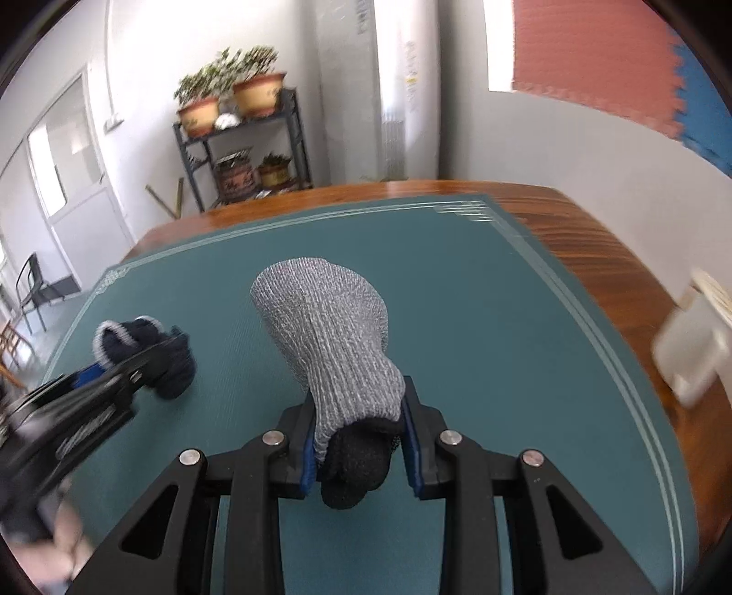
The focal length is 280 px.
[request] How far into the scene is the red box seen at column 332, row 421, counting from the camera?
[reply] red box not found
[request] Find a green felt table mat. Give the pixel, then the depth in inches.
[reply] column 481, row 284, 10 in
